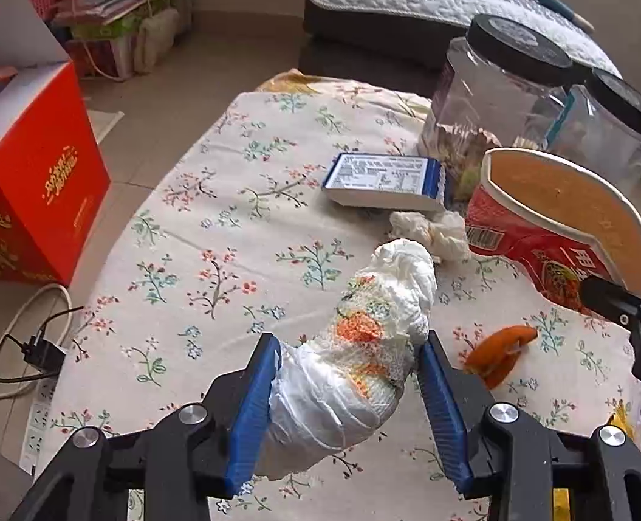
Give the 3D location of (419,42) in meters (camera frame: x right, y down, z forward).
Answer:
(0.147, -0.335, 0.491)

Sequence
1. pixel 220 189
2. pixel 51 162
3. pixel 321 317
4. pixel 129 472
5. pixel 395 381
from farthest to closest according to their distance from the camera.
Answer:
pixel 51 162 > pixel 220 189 > pixel 321 317 > pixel 395 381 > pixel 129 472

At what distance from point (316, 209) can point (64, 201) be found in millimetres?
460

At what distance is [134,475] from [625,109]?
38.7 cm

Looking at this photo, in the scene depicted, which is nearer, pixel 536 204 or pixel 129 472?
pixel 129 472

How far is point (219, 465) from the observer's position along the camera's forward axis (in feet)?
0.217

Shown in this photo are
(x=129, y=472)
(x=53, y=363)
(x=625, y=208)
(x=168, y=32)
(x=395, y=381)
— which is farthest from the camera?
(x=168, y=32)

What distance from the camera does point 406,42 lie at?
1.646 ft

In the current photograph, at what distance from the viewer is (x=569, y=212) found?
143 mm

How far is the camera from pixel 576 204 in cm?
13.9

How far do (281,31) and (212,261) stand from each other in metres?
1.071

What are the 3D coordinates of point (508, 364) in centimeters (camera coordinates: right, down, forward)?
(12.9, 7.3, 22.9)

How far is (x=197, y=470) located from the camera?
6.4 cm

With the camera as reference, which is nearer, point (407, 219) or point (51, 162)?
point (407, 219)

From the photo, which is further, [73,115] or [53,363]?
[73,115]

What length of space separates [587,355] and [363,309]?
26.9 centimetres

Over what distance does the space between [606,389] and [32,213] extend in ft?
2.295

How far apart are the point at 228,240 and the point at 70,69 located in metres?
0.455

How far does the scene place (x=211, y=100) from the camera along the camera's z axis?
2.772 feet

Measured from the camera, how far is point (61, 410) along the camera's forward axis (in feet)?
0.649

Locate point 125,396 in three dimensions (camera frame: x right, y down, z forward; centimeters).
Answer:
(-13.0, 8.9, 21.2)

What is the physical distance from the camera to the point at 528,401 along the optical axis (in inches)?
9.13

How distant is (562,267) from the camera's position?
0.175m
